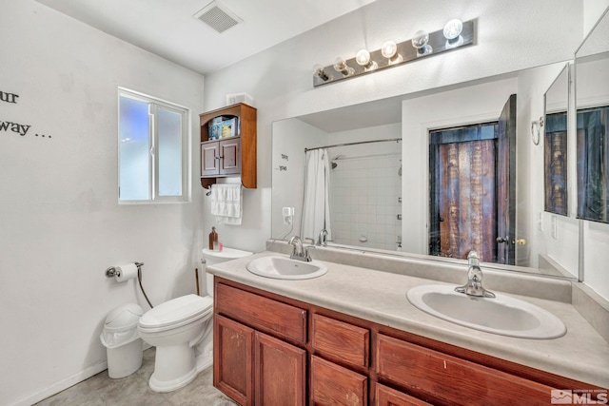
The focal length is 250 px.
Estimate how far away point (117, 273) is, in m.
1.933
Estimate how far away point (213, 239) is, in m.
2.398
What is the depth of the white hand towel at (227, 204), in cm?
225.4
